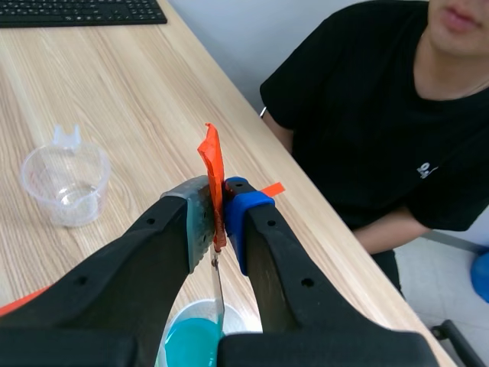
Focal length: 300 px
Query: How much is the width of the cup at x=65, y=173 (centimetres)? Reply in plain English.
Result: The physical width of the cup at x=65, y=173 comes out to 10.6 cm.
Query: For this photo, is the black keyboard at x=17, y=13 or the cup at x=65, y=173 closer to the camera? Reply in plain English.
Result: Between the black keyboard at x=17, y=13 and the cup at x=65, y=173, the one more in the foreground is the cup.
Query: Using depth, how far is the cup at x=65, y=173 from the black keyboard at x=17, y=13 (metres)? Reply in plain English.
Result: The black keyboard at x=17, y=13 lies at a distance from the cup at x=65, y=173 of about 0.381 m.
